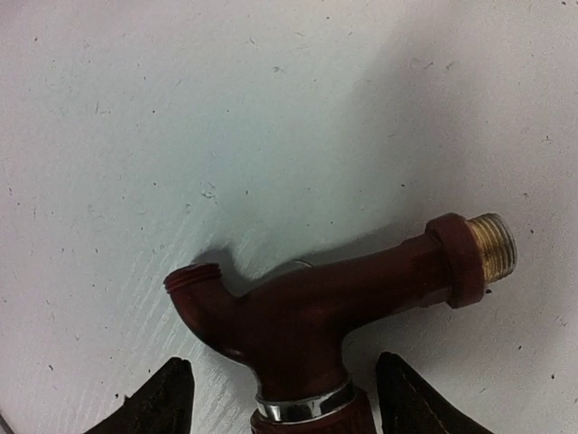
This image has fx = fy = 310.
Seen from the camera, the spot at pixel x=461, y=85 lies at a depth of 3.8 in.
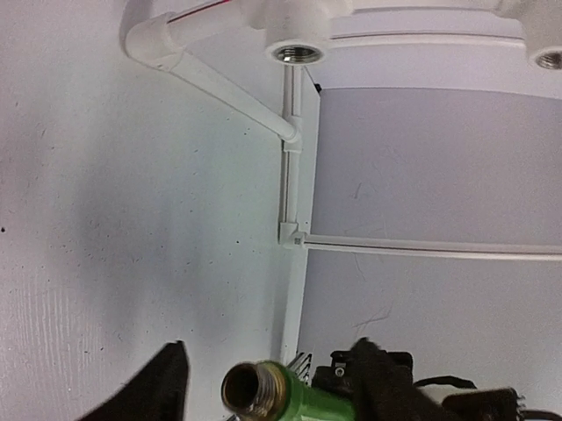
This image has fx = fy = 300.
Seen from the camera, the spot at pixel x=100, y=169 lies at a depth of 7.8 in.
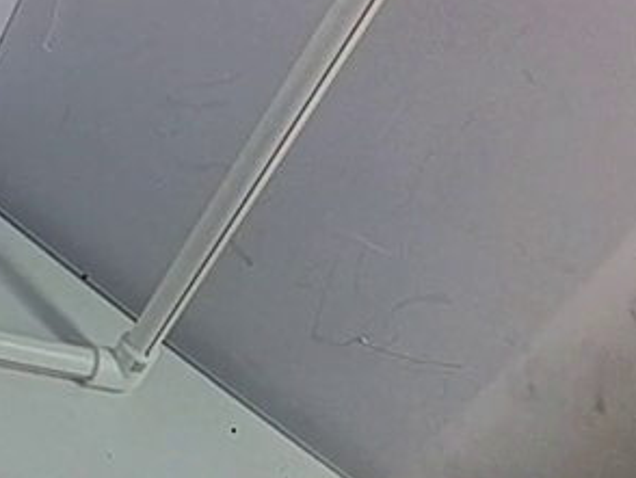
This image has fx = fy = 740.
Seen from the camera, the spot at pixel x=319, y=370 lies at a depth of 27.0 in.
